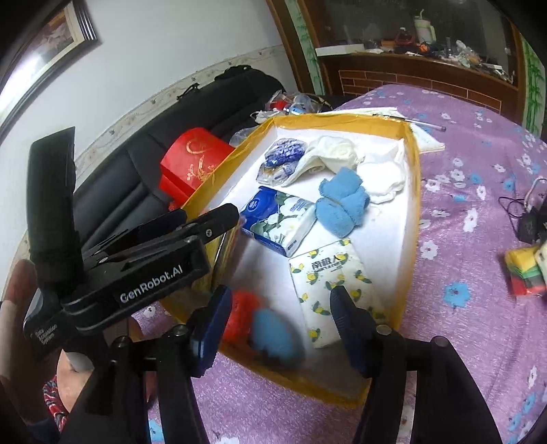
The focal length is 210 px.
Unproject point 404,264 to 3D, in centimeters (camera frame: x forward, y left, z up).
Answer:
(13.7, -9.4, -2.2)

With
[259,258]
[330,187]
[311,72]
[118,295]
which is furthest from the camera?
[311,72]

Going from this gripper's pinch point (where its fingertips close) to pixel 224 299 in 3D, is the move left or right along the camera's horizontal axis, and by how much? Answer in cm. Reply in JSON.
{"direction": "left", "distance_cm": 3.0}

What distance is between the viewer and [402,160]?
206 mm

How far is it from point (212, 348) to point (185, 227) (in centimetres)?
6.9

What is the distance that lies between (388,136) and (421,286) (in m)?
0.209

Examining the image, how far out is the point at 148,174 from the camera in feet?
2.624

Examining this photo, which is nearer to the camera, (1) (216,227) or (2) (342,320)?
(2) (342,320)

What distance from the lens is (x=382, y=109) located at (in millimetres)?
332

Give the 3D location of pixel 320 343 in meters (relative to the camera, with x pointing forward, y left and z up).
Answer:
(0.115, -0.026, -0.067)

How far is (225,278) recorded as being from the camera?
193 mm

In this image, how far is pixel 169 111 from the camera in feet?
2.788

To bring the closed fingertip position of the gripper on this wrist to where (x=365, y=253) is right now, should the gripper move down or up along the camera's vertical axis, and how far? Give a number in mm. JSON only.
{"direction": "up", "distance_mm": 21}

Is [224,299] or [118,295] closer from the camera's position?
[118,295]

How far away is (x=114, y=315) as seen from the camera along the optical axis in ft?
0.210

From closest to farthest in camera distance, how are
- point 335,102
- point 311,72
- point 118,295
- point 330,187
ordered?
point 118,295, point 330,187, point 335,102, point 311,72

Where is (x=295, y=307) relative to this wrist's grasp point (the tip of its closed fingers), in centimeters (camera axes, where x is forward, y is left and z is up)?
(2.9, -1.2, -2.1)

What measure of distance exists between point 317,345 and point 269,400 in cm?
6.1

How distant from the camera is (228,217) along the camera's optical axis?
143 mm

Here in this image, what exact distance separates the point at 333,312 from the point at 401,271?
75 millimetres

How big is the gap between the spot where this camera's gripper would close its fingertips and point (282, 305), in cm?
3.9

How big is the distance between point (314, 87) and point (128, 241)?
1.674 m

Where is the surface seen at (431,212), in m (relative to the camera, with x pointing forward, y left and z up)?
(0.173, -0.155, 0.022)

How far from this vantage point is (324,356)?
0.418ft

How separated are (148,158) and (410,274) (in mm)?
1035

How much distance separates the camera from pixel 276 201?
0.201m
